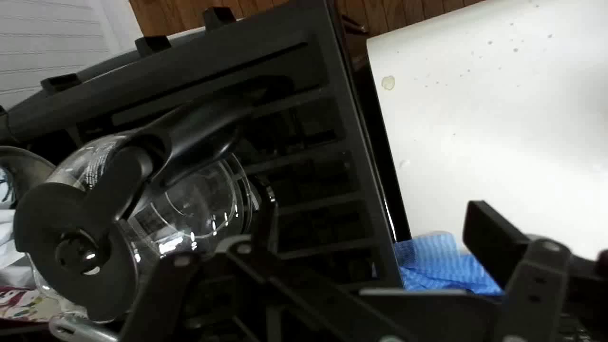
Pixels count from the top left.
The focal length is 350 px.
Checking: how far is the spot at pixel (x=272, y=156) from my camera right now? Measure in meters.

It's roughly 0.334 m from the lens.

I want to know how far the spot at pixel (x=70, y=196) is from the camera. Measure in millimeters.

About 202 mm from the camera.

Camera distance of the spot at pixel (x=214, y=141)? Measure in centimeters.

It's 24.5 cm away.

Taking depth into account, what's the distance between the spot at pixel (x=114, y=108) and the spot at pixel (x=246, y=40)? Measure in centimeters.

Roughly 13.9 cm in a straight line.

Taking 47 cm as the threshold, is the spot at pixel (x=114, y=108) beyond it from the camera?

no

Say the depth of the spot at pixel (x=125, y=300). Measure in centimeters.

About 21.1 cm.

